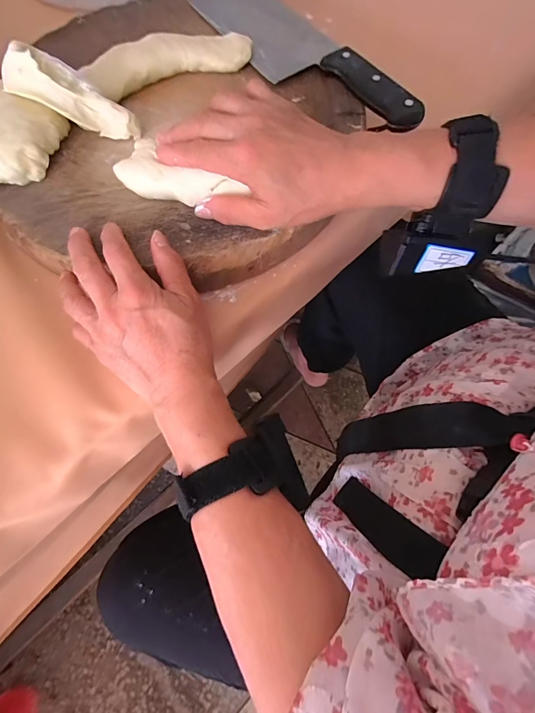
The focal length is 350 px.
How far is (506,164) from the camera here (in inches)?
9.25

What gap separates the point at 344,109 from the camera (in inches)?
12.97

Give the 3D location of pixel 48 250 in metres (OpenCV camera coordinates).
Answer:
(-0.173, -0.083, 0.266)

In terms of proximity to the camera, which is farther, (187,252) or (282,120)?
(187,252)

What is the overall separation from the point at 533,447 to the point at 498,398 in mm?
79

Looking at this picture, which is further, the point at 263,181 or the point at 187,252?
the point at 187,252

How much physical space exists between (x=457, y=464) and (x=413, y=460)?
1.26 inches

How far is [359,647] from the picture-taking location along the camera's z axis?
16.0cm

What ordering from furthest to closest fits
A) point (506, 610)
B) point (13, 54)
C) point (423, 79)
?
point (423, 79) > point (13, 54) > point (506, 610)

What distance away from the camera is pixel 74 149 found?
30.1cm

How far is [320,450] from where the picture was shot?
94.5 centimetres

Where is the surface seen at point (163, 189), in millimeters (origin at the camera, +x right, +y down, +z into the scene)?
(-81, -129, 267)

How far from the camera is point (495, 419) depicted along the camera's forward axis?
0.239m

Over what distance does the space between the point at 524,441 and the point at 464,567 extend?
0.072 m

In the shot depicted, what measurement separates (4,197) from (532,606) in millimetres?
414

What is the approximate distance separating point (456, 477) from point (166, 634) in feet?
1.008

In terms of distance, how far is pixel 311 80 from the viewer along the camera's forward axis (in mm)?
334

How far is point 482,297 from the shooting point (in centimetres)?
43.4

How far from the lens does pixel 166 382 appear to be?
23.4 cm

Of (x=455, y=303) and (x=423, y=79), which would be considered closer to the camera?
(x=455, y=303)

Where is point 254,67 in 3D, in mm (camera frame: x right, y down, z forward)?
(-14, -278, 338)

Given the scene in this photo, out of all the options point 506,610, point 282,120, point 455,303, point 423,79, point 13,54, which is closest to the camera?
point 506,610

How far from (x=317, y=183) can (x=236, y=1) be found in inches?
11.74
